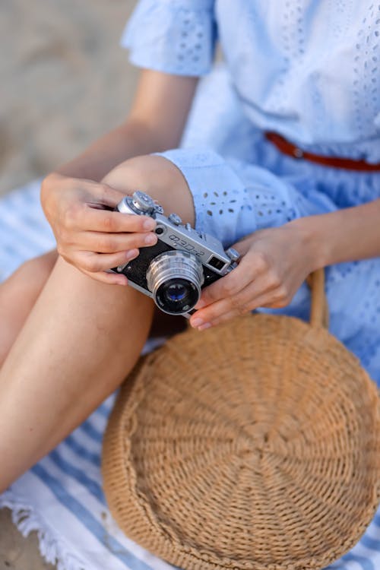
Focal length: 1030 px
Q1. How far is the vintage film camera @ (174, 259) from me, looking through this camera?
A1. approx. 107.7 centimeters

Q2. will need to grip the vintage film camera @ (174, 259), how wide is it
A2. approx. 13.0 centimeters

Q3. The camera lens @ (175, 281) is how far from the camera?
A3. approx. 107.4 centimeters

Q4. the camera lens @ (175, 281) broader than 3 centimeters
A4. yes

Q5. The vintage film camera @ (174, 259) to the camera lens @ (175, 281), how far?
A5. approx. 2.3 centimeters

